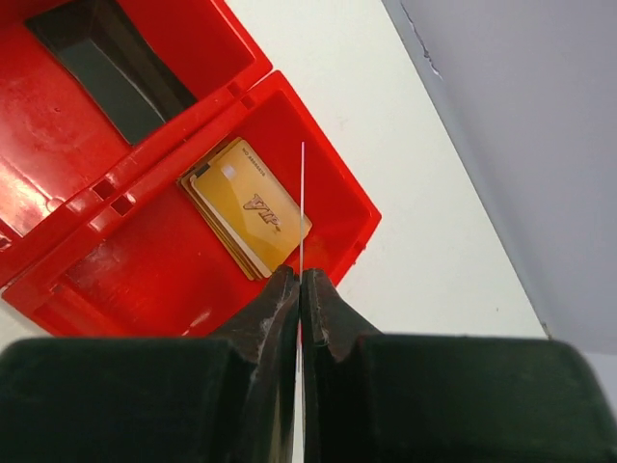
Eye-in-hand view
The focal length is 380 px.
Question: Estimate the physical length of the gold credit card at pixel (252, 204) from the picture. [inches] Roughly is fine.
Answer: 3 in

